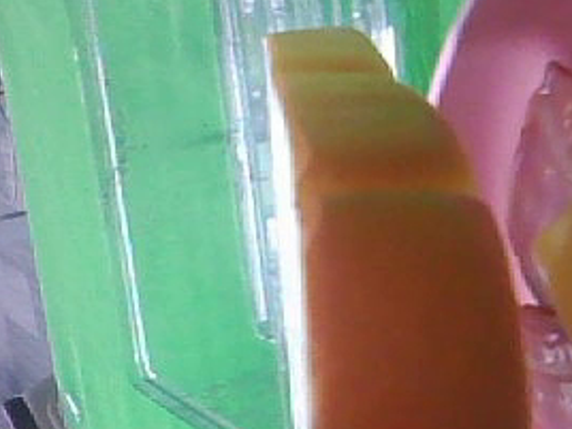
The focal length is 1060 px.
The spot at pixel column 237, row 252 — depth?
[A] 0.677m [B] 0.419m
Answer: [B]
How far away from the viewer does the spot at pixel column 551, row 144 sit?
[A] 0.902m [B] 0.221m [C] 0.564m [D] 0.353m
Answer: [B]
I'd like the distance from the camera to the spot at pixel column 54, row 267.
[A] 0.389m [B] 0.677m [C] 1.178m
Answer: [B]
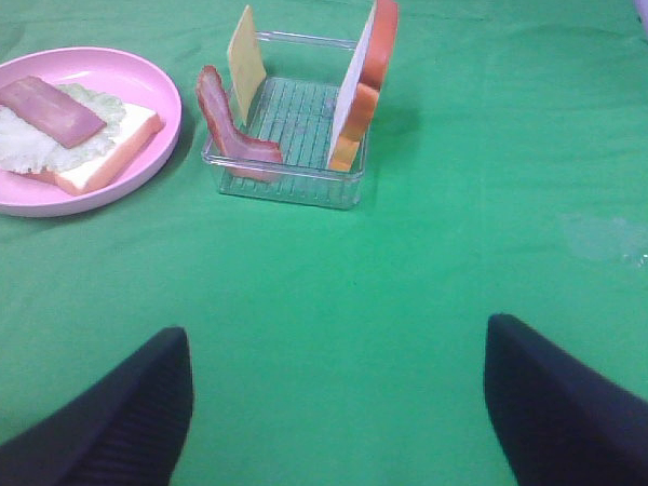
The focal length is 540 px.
The spot at pixel column 133, row 267 — depth?
[A] 0.706m [B] 0.249m [C] 1.189m [D] 0.419m
Answer: [D]
How far away from the viewer does the spot at pixel column 385, row 391 sit?
[A] 0.368m [B] 0.661m
Answer: [A]
I'd like the distance from the camera to the spot at pixel column 582, row 156.
[A] 1.083m [B] 0.519m
Answer: [B]
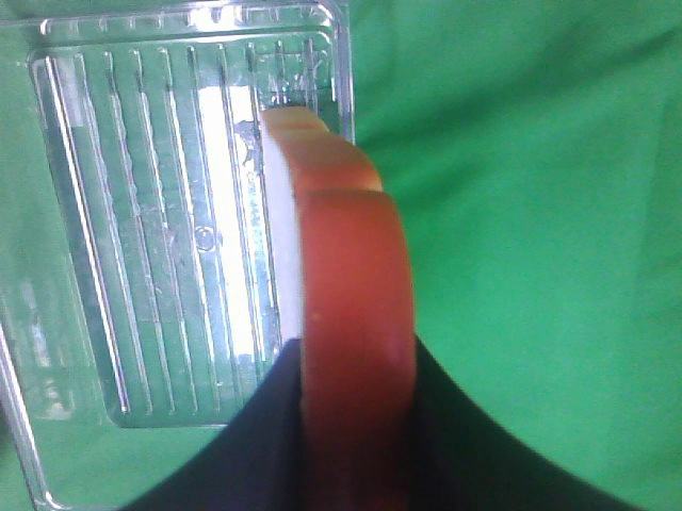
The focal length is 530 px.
The spot at pixel column 112, row 434 — depth?
[A] 0.137m [B] 0.038m [C] 0.261m [D] 0.072m
Answer: [C]
How far away from the viewer does the spot at pixel column 340, row 147 sit?
[A] 0.164m [B] 0.236m [C] 0.114m [D] 0.339m
Answer: [C]
I'd like the distance from the camera to the spot at pixel column 472, row 81.
[A] 0.202m [B] 0.064m [C] 0.036m [D] 0.113m
Answer: [A]
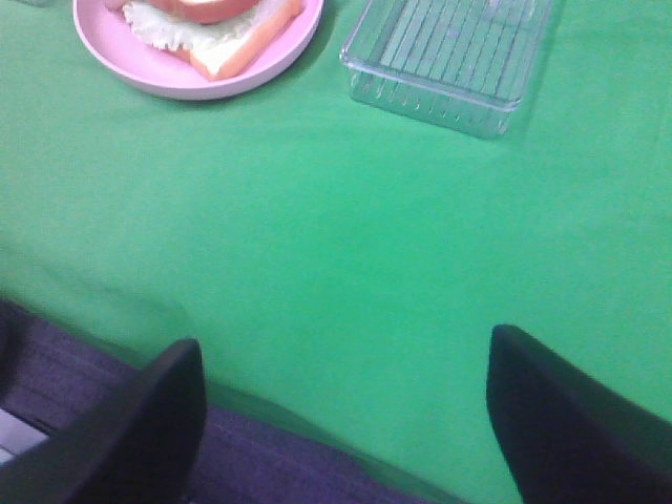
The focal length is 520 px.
The spot at pixel column 51, row 282 — depth?
[A] 0.166m [B] 0.361m
Answer: [B]
How far away from the viewer does the spot at pixel column 634, row 63 sit?
[A] 0.430m [B] 0.742m [C] 0.249m
Answer: [A]
I'd like the distance from the camera to the spot at pixel column 151, row 250.
[A] 1.086m [B] 1.865m [C] 0.369m [D] 0.633m
Answer: [C]
